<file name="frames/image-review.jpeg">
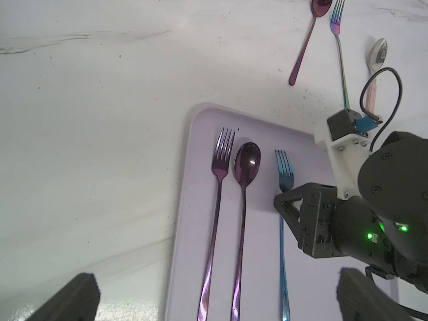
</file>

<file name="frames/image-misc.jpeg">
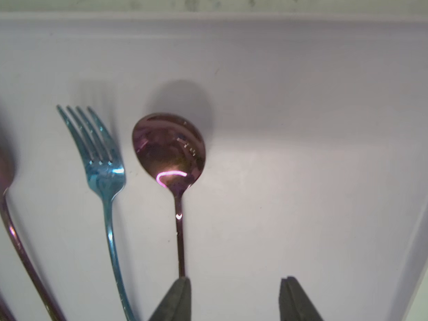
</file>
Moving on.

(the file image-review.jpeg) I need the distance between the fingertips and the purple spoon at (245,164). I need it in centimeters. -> 23.2 cm
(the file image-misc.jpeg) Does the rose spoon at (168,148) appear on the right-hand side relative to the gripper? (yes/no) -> no
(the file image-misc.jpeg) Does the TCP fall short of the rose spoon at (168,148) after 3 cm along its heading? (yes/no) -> yes
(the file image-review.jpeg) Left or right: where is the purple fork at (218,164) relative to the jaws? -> right
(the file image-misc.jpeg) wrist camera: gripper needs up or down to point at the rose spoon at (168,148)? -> up
